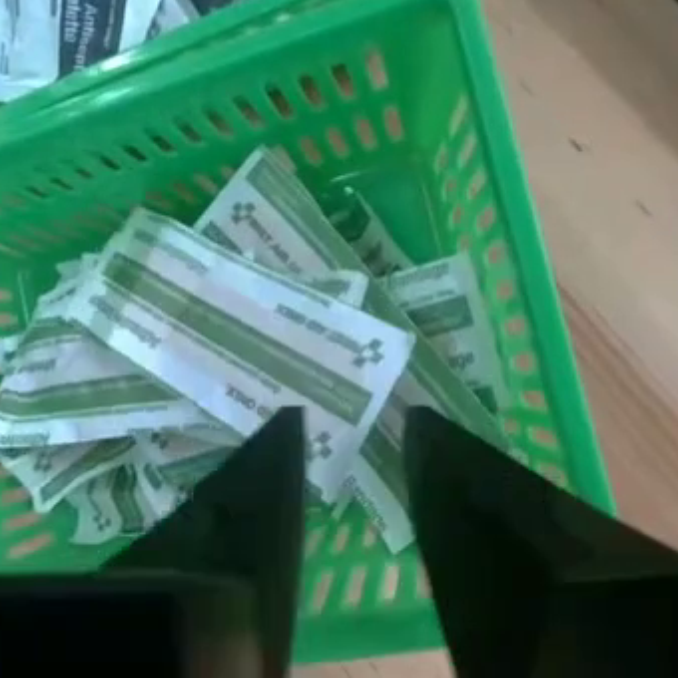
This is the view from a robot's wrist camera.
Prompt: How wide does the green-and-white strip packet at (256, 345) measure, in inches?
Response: 1.2 in

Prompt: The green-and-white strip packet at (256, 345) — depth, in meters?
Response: 0.130 m

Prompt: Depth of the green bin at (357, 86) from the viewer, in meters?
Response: 0.137 m

